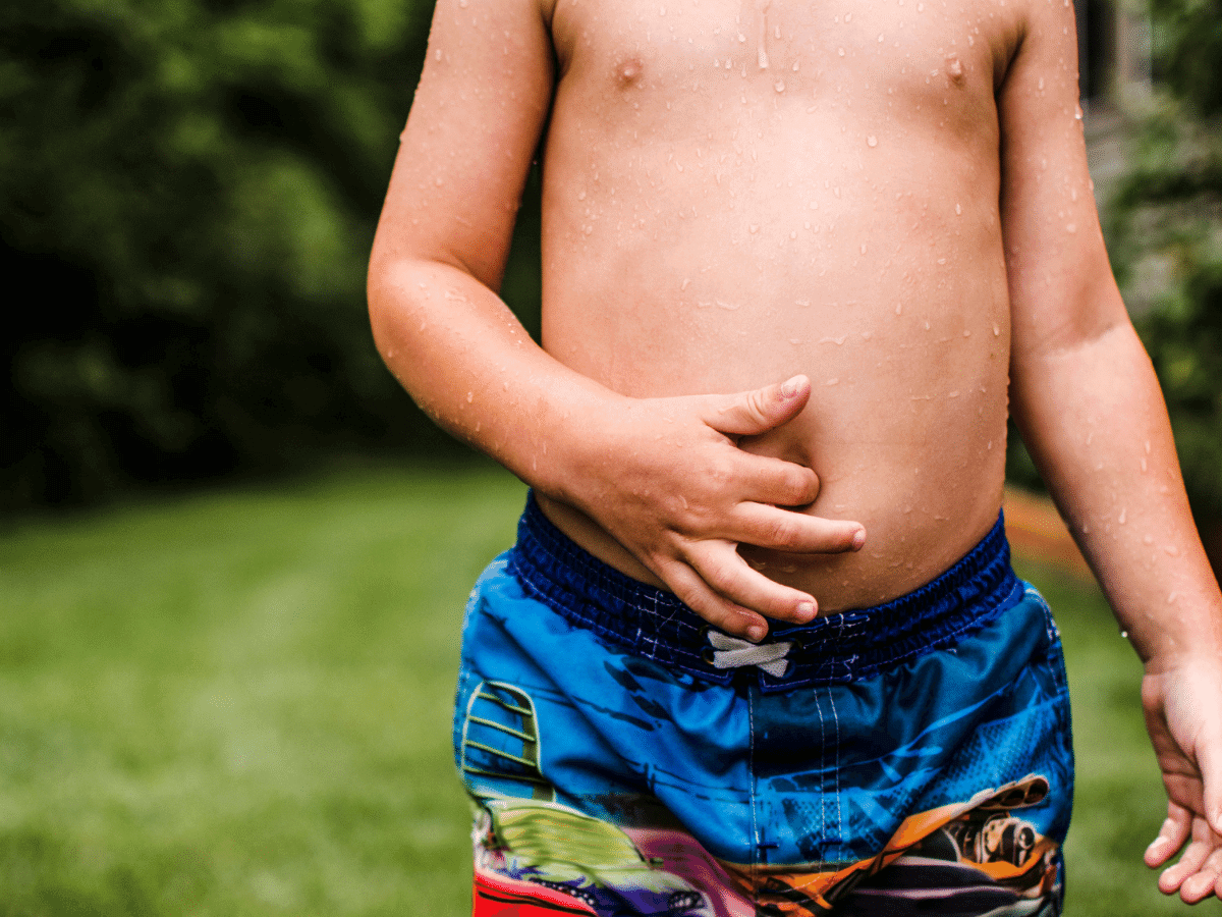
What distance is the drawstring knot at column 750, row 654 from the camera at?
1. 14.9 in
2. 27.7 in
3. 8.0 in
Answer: 2.
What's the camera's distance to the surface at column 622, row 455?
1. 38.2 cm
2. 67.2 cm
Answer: 2.
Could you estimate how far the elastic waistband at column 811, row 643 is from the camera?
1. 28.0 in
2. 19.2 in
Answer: 1.
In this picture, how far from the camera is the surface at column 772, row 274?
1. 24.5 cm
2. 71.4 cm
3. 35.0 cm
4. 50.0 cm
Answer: 2.
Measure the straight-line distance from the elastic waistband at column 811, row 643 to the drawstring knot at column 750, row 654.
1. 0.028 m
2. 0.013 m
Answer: 1.
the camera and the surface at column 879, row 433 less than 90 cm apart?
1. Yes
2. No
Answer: 1.
